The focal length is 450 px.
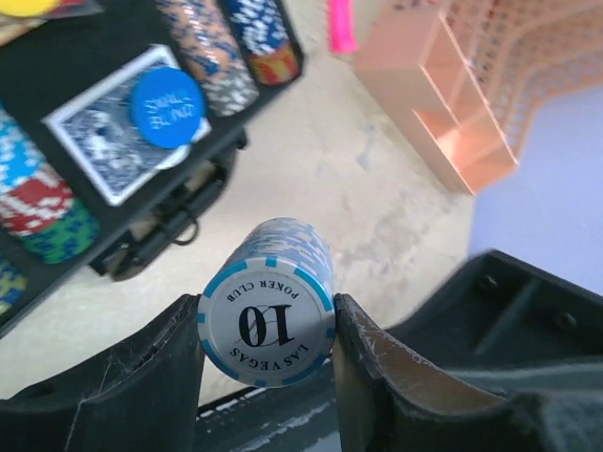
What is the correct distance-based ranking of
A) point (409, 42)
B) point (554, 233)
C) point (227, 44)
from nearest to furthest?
point (227, 44) → point (409, 42) → point (554, 233)

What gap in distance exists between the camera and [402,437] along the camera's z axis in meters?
0.059

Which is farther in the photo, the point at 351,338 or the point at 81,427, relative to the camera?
the point at 351,338

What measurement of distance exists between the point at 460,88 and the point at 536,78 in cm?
25.8

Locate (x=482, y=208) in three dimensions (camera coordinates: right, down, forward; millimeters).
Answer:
(339, -33, 848)

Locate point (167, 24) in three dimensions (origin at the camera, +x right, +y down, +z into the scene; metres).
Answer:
(-0.088, -0.132, 0.293)

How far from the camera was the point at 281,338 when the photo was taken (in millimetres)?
129

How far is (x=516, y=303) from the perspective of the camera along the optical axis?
0.169 m

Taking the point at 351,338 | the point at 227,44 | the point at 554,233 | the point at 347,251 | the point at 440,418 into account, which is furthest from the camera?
the point at 554,233

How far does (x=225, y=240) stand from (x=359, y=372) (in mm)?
347

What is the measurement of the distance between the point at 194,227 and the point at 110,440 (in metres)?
0.341

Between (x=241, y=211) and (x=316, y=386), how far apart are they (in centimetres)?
26.2

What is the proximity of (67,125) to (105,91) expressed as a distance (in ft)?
0.100

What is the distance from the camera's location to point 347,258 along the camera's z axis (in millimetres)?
578

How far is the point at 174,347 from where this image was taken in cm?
9.9

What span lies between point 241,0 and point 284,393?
16.22 inches

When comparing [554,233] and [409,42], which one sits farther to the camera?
[554,233]

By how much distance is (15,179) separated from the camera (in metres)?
0.232

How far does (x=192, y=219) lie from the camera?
37.1cm

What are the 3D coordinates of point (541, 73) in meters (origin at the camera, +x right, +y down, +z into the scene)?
(0.379, -0.240, 0.714)

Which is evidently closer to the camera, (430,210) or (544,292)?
(544,292)

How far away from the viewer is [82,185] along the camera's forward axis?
0.891 ft

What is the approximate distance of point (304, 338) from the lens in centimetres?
12.8
